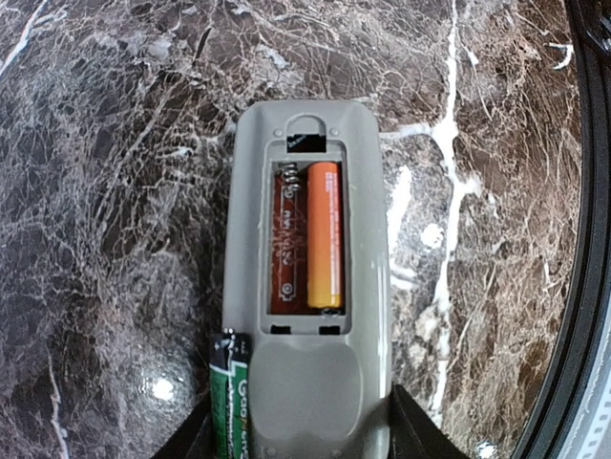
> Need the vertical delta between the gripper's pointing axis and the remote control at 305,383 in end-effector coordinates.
Up 2.2 centimetres.
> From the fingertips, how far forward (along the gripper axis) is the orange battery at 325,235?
1.3 centimetres.
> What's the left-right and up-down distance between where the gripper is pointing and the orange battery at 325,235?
Right 0.4 centimetres, then up 5.2 centimetres.
